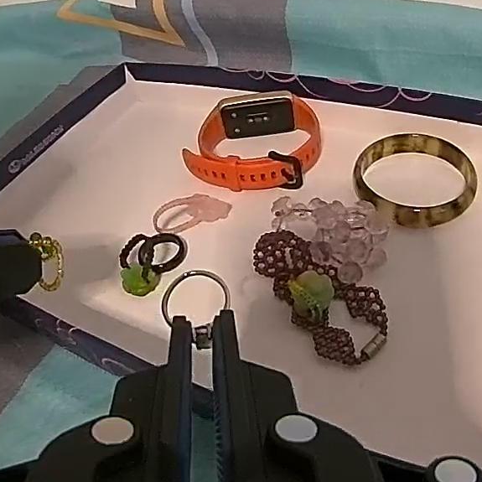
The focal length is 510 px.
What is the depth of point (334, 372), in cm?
17.6
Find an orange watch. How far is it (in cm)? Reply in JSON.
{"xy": [257, 114], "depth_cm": 28.5}
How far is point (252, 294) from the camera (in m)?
0.211
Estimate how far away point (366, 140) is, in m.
0.267
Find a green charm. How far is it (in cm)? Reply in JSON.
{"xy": [313, 292], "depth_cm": 18.9}
